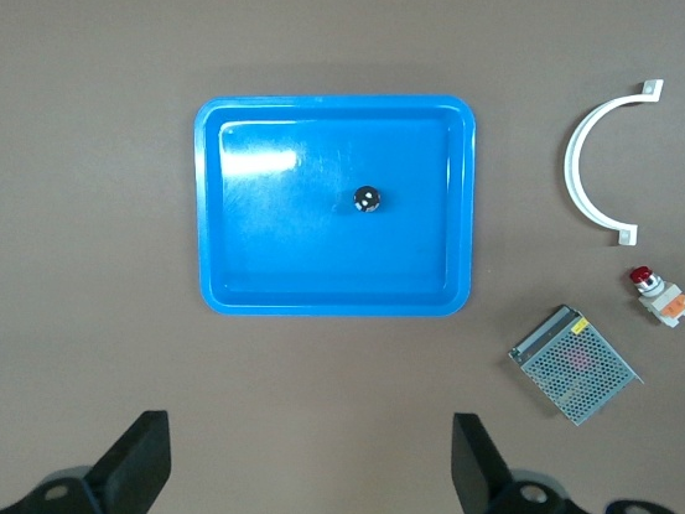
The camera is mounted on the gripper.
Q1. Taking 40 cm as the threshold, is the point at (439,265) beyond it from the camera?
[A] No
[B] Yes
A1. B

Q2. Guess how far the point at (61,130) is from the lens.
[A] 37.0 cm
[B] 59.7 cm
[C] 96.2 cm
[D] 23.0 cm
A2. B

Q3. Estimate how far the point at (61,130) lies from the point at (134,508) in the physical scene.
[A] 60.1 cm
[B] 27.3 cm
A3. A

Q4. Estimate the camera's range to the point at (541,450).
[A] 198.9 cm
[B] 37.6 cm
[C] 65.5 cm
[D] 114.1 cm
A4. C

